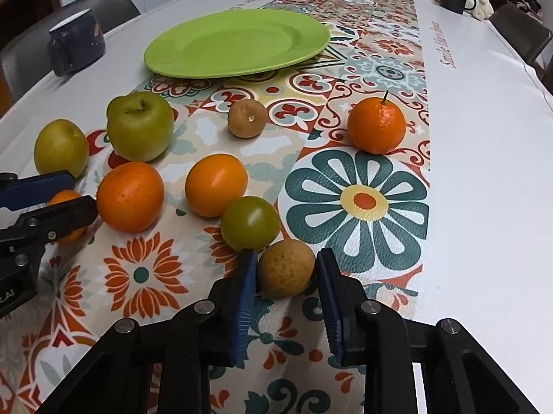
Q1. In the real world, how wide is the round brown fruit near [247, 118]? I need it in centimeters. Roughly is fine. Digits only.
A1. 3

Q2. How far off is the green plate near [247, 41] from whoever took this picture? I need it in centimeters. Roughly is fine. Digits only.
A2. 30

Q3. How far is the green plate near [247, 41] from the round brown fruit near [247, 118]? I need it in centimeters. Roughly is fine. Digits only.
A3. 18

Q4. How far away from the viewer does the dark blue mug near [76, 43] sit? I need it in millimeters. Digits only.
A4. 266

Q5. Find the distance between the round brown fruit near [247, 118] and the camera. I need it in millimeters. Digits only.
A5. 174

